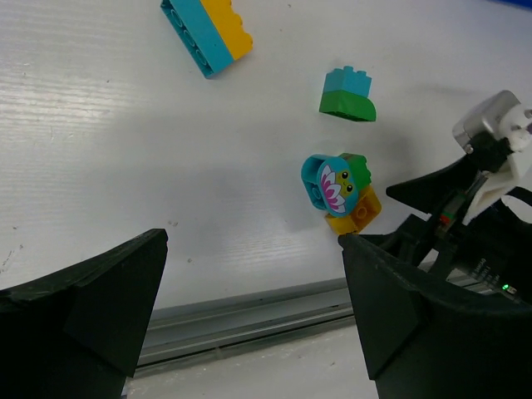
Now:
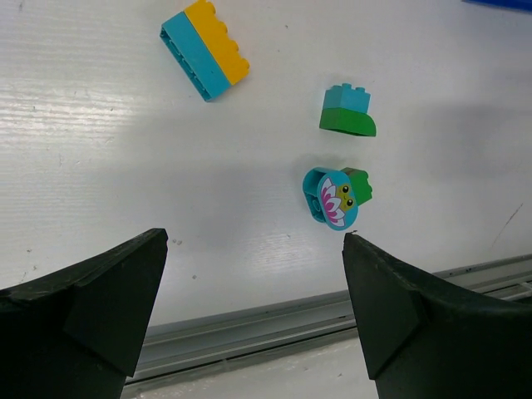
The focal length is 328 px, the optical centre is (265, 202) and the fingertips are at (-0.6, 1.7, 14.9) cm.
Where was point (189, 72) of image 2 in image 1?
[191, 46]
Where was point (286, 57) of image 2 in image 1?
[288, 37]
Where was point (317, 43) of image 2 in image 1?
[319, 24]
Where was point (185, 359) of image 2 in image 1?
[178, 347]
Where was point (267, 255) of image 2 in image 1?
[263, 240]
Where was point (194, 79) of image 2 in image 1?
[195, 53]
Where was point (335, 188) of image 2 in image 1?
[334, 174]
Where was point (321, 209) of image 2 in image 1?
[321, 197]
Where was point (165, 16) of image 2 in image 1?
out of view
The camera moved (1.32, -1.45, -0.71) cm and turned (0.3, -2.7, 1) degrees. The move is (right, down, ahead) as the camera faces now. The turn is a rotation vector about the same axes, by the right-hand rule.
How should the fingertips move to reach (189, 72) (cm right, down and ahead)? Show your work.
Match in image 1: (191, 46)
Lens distortion: small
Without the rotation = (191, 46) rotated by (-0.3, 2.7, -1) degrees = (205, 51)
Shift in y = 51 − 72 = -21 px
Pixels from centre = 51 − 202 = -151 px
Depth = (focal length × move down − pixels from centre × move ahead) ÷ shift = (328 × (-1.45) − (-151) × (-0.71)) ÷ (-21) = (-475.6 − 107.21) ÷ (-21) = -582.81 ÷ (-21) = 27.8 cm
Right of the camera = (x − centre x) × depth ÷ focal length = (189 − 265) × 27.8 ÷ 328 = -6.4 cm
Down from the camera = (y − centre y) × depth ÷ focal length = (72 − 202) × 27.8 ÷ 328 = -11.0 cm
Offset = (right, down, depth) − fingertips = (-6.4, -11.0, 27.8) − (-0.6, 1.7, 14.9) = (-5.8, -12.7, 12.9) cm
If I closed now, would that point be between the fingertips? no
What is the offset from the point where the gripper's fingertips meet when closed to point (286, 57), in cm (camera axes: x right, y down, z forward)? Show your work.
Match in image 1: (288, 37)
Lens distortion: small
Without the rotation = (288, 37) rotated by (-0.3, 2.7, -1) degrees = (301, 38)
Shift in y = 38 − 57 = -19 px
Pixels from centre = 38 − 202 = -164 px
Depth = (focal length × move down − pixels from centre × move ahead) ÷ shift = (328 × (-1.45) − (-164) × (-0.71)) ÷ (-19) = (-475.6 − 116.44) ÷ (-19) = -592.04 ÷ (-19) = 31.2 cm
Right of the camera = (x − centre x) × depth ÷ focal length = (286 − 265) × 31.2 ÷ 328 = 2.0 cm
Down from the camera = (y − centre y) × depth ÷ focal length = (57 − 202) × 31.2 ÷ 328 = -13.8 cm
Offset = (right, down, depth) − fingertips = (2.0, -13.8, 31.2) − (-0.6, 1.7, 14.9) = (2.6, -15.5, 16.3) cm
If I closed now, would that point be between the fingertips? no
